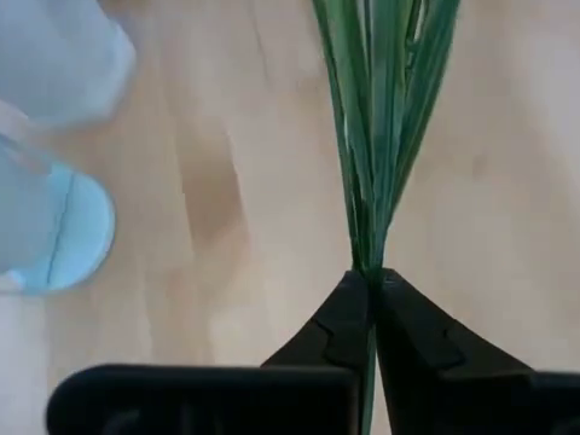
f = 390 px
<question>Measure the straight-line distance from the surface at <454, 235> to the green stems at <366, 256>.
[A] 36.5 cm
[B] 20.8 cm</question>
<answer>[B] 20.8 cm</answer>
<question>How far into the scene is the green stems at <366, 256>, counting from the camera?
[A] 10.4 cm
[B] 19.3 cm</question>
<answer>[A] 10.4 cm</answer>
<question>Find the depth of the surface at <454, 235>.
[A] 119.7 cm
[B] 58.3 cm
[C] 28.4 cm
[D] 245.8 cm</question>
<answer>[C] 28.4 cm</answer>
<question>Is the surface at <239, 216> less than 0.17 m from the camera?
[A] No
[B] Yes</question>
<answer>[A] No</answer>
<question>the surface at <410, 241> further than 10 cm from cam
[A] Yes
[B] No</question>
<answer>[A] Yes</answer>
